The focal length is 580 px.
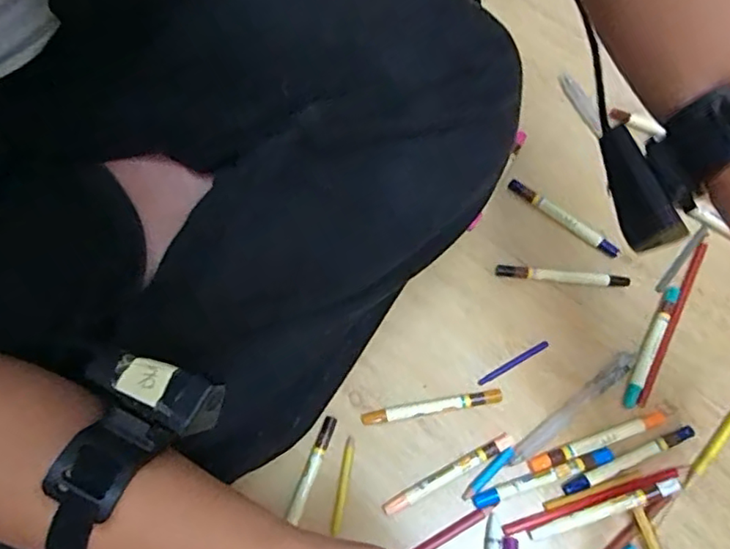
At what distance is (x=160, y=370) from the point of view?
1.000 ft

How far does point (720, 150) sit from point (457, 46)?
0.181 meters

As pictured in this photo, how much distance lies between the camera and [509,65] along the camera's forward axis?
0.397 metres

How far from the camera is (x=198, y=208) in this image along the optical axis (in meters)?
0.422

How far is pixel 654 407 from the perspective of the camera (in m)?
0.449

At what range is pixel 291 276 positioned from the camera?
36.7 cm

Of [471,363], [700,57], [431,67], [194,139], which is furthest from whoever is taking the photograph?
[471,363]

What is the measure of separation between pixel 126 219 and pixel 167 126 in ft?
0.248

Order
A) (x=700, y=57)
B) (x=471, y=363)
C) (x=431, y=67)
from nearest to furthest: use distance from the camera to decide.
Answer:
1. (x=700, y=57)
2. (x=431, y=67)
3. (x=471, y=363)

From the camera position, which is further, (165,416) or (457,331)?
(457,331)

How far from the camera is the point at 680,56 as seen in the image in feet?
0.937

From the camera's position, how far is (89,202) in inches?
16.57

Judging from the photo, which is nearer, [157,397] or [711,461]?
[157,397]

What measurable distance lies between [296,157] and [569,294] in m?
0.256

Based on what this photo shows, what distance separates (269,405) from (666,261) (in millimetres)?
347

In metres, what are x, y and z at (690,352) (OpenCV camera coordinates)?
(0.261, 0.063, 0.465)

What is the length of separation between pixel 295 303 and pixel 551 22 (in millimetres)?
421

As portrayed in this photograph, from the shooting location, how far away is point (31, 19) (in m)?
0.341

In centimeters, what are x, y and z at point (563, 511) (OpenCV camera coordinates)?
(14.4, 17.3, 41.8)

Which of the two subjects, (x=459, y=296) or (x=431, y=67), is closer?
(x=431, y=67)

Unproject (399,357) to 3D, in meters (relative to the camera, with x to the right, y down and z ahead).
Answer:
(0.028, 0.067, 0.464)

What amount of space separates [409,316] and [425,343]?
0.083 ft

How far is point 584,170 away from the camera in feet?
1.704
